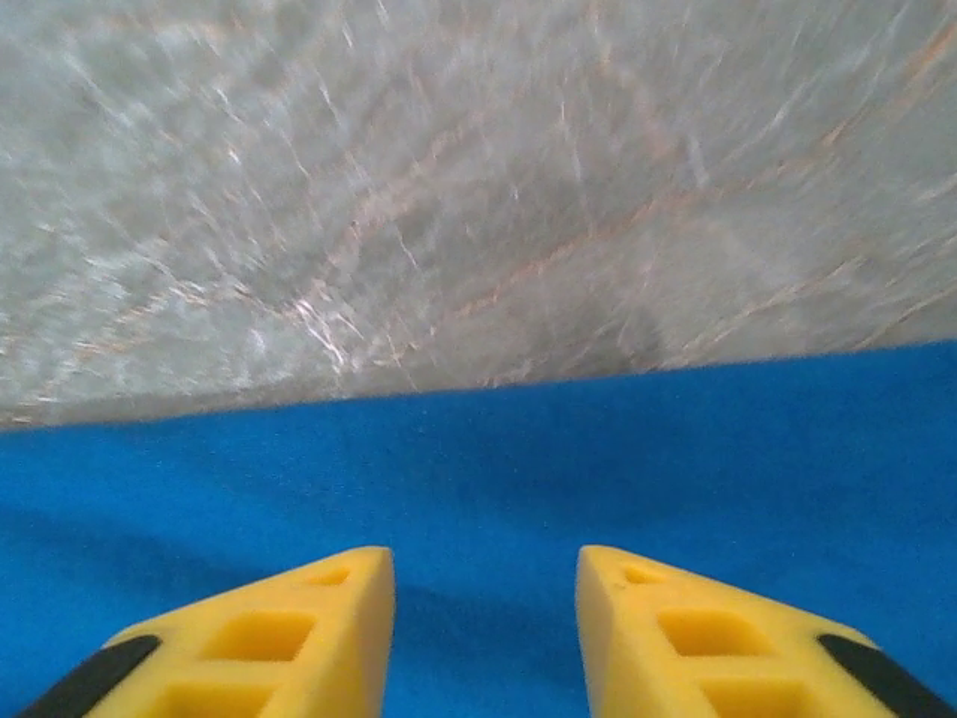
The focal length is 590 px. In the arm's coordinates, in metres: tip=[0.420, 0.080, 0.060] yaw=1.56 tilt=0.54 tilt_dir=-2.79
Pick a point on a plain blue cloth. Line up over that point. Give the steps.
Plain blue cloth: at (796, 482)
Spot straight below the gripper: (519, 523)
Offset right in the picture ≈ 0.057 m
Offset up in the picture ≈ 0.010 m
Picture right, in the arm's axes = (cos(yaw), sin(yaw)) = (cos(1.56), sin(1.56)) = (0.011, 1.000)
Picture up, in the arm's axes = (-sin(yaw), cos(yaw)) = (-1.000, 0.011)
Move = offset right × picture right + offset up × picture up = 0.057 × (0.011, 1.000) + 0.010 × (-1.000, 0.011) = (-0.009, 0.057) m
Target = tip + move = (0.420, 0.080) + (-0.009, 0.057) = (0.411, 0.137) m
Length of the move = √((-0.009)² + 0.057²) = 0.058 m
Lined up to begin with (within 0.02 m)? 0.058 ≥ 0.02, so no
